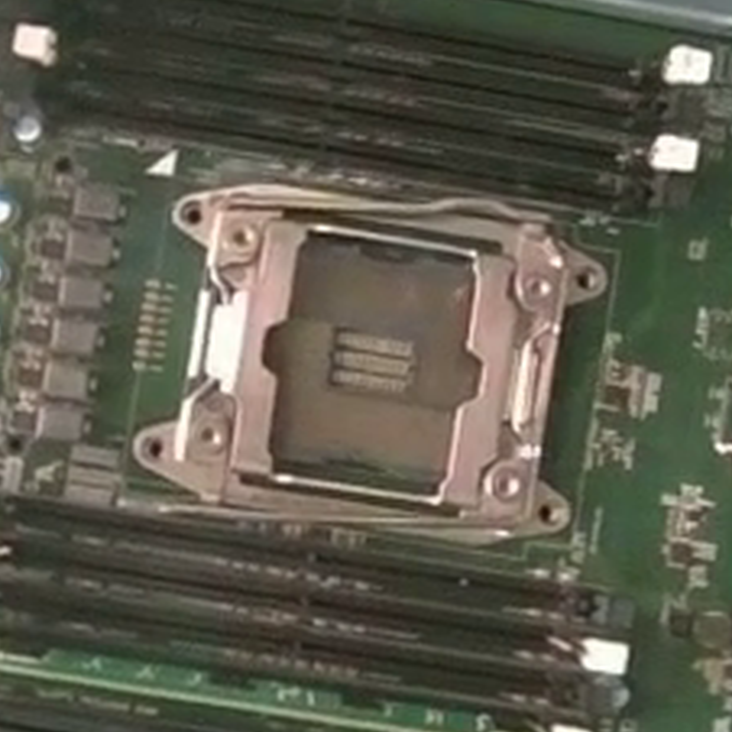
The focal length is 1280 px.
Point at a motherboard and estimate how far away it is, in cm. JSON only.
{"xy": [283, 390], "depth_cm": 29.9}
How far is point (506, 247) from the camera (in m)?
0.301
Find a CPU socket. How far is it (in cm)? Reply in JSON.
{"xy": [374, 341], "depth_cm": 30.0}
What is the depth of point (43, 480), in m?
0.300
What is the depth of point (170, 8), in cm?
30.1
